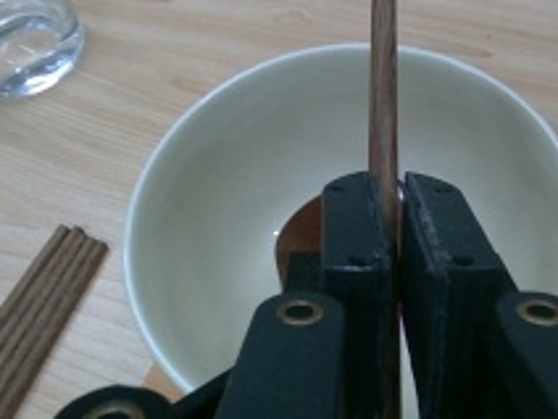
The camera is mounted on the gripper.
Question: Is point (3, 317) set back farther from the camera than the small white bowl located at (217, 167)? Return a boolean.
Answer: True

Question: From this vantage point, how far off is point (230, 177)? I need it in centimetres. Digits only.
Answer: 19.1

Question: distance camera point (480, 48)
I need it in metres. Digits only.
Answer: 0.262

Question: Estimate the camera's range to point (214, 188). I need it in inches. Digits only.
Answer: 7.4

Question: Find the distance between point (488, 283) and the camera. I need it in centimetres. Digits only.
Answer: 6.9

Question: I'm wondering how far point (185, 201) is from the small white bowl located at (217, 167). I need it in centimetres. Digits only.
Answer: 1.6

